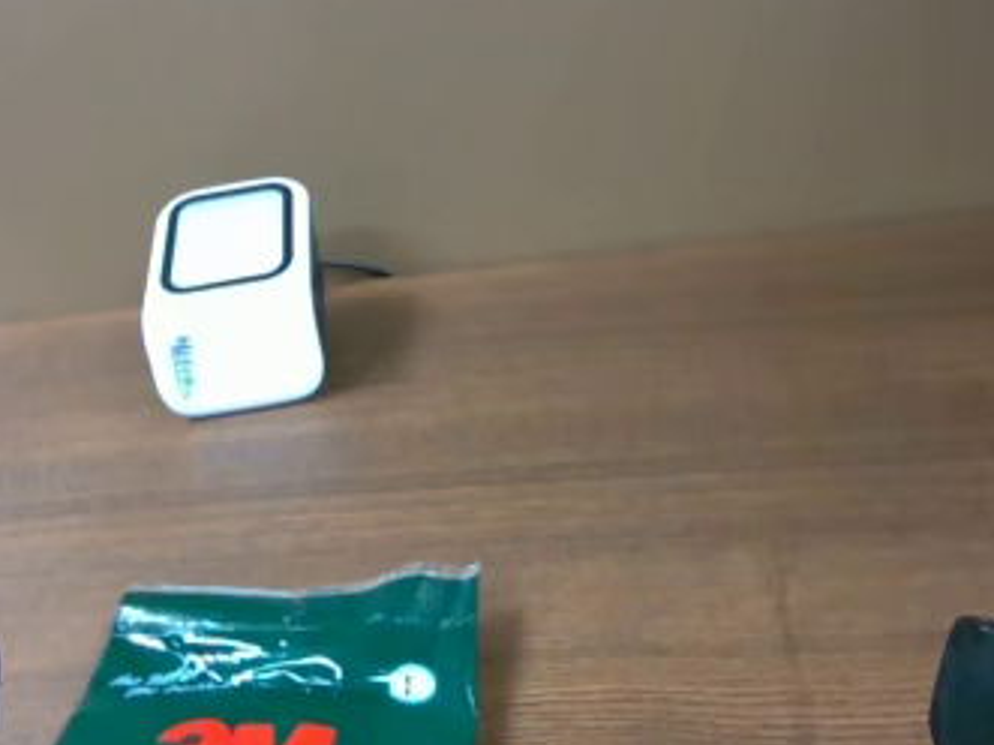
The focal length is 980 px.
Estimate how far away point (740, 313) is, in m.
0.529
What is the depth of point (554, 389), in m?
0.491
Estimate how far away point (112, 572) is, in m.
0.414
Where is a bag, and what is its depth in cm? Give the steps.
Pixel: (271, 731)
Edges: (79, 707), (475, 707)
Apparent size = 475 − 79 = 396 px
Real size ≈ 13.1 cm
Distance = focal length × real size / apparent size = 980 × 13.1 / 396 = 32.4 cm
